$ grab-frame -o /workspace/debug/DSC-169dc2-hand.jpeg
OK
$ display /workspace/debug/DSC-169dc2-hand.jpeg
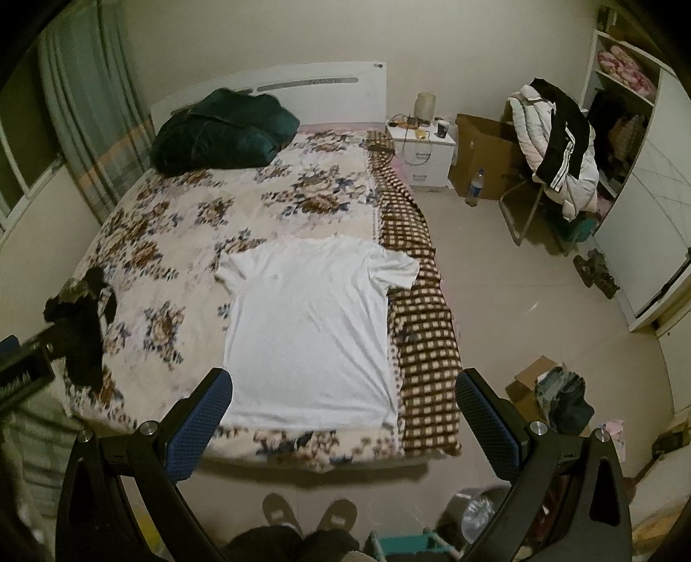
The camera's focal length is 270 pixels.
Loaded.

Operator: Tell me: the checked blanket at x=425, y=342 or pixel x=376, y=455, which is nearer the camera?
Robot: pixel x=376, y=455
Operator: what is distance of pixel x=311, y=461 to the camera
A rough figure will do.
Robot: 540 mm
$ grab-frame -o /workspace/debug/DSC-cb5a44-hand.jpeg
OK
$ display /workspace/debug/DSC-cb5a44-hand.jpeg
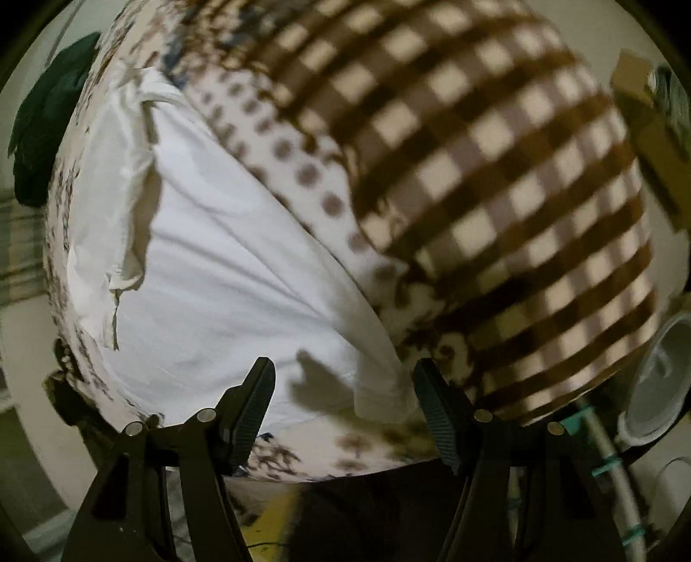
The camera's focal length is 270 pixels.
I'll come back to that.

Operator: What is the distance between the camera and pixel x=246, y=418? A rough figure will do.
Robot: 76 mm
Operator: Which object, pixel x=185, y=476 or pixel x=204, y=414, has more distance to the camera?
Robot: pixel x=204, y=414
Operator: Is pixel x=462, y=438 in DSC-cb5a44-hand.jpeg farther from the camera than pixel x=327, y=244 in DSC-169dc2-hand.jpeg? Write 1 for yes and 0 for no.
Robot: 0
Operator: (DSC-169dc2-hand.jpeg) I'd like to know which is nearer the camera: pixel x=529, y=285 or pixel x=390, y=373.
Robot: pixel x=390, y=373
